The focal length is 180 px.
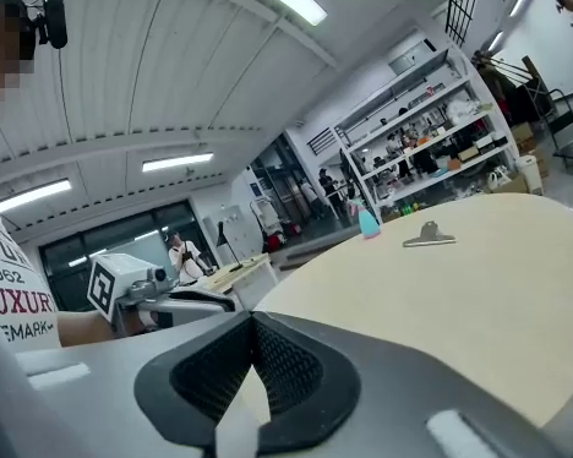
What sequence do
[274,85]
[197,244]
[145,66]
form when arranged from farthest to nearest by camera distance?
[197,244] → [274,85] → [145,66]

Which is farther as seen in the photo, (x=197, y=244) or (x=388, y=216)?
(x=197, y=244)

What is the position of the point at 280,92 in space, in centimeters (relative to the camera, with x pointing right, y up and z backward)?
(-1.7, 219.1, -255.9)

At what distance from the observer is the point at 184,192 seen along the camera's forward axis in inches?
147.40

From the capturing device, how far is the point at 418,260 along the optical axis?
1.549 ft

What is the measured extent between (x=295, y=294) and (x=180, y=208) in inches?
162.62

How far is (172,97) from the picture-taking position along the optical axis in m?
1.567

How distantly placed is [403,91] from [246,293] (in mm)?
3876

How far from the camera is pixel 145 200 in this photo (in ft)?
10.161

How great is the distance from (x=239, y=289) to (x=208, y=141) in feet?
7.859

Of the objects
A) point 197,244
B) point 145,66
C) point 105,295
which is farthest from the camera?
point 197,244

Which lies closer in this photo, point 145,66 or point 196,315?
point 196,315

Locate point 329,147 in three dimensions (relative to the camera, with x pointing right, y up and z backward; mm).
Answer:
(1400, 2483, -5450)

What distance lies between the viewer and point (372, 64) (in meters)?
5.156

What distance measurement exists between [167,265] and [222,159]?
265.2 centimetres

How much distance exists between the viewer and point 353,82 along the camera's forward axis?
214.58 inches

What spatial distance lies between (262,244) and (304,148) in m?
3.198

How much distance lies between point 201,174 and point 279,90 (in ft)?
8.447

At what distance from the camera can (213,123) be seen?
2.458 meters

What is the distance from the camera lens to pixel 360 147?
7.783ft

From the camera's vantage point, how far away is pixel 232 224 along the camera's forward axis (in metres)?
4.067

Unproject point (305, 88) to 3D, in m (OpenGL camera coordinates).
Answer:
(0.414, 2.413, -2.753)

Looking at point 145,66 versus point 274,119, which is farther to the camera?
point 274,119
